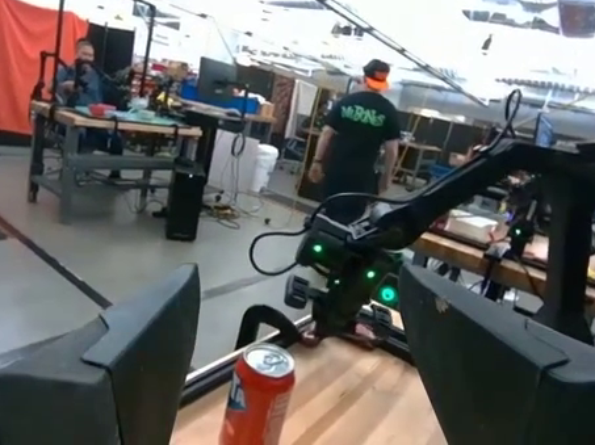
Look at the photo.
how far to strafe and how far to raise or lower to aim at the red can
Left 0.5 inches, down 9.7 inches
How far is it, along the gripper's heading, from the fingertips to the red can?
10.1 inches
